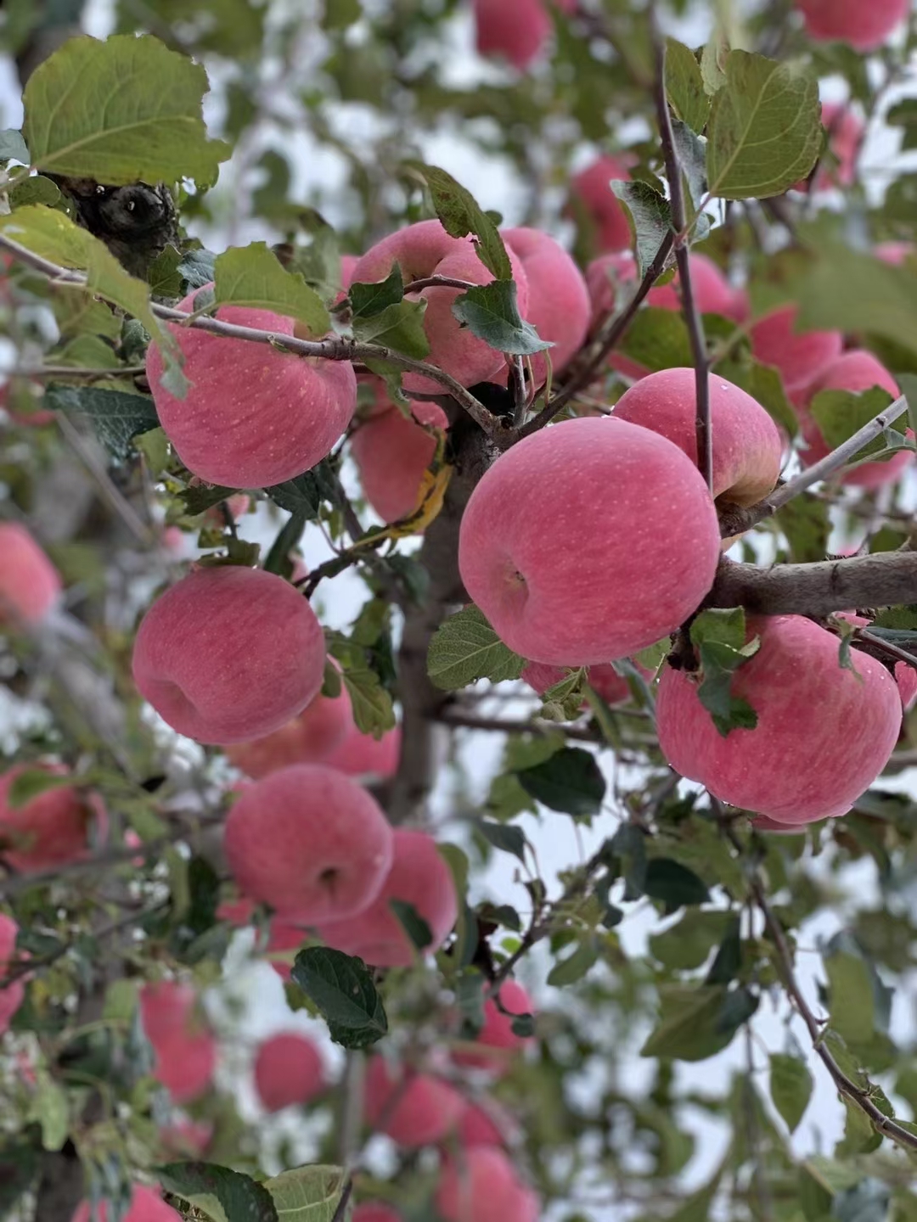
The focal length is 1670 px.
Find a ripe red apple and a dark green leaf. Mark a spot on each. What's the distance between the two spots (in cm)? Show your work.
Ripe red apple: at (588, 543), depth: about 54.6 cm
Dark green leaf: at (341, 994), depth: about 70.8 cm
Gap across the image: about 20.7 cm
Depth gap = 70.8 - 54.6 = 16.2 cm
Distance = sqrt(gap across the image^2 + depth gap^2) = sqrt(20.7^2 + 16.2^2) = 26.3 cm
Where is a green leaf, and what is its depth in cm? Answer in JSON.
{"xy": [120, 113], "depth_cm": 55.6}
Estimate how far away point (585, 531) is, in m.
0.546
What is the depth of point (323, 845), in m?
0.880
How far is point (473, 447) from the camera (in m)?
0.690
